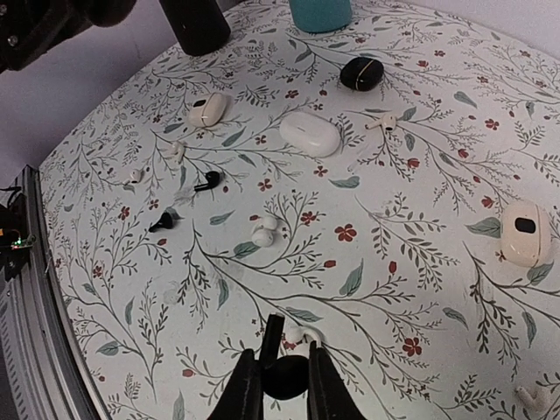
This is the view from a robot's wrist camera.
**Question:** Please tell me the depth of pixel (507, 119) as seen from the camera.
**Answer:** About 24.9cm.

**Question:** Distance of pixel (293, 172) from the lens?
**Answer:** About 28.6cm.

**Question:** Estimate depth: pixel (25, 276).
**Answer:** About 32.8cm.

**Question:** Tell me the distance from the viewpoint to pixel (441, 153).
**Answer:** About 25.2cm.

**Question:** Kindly provide the distance between pixel (473, 181) and pixel (507, 119).
**Answer:** About 10.4cm.

